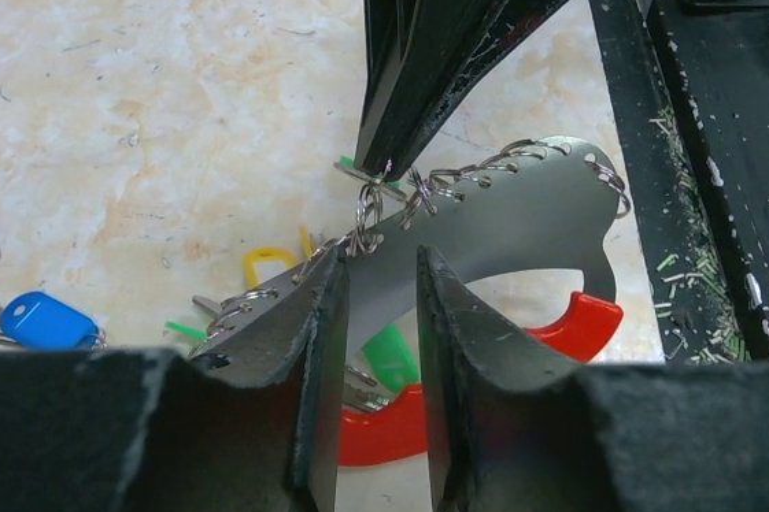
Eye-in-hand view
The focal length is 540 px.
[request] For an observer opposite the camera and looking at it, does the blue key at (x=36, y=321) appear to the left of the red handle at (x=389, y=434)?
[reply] no
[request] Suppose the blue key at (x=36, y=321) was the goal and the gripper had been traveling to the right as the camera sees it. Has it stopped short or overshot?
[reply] overshot
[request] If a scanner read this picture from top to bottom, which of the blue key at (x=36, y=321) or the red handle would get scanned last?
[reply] the red handle
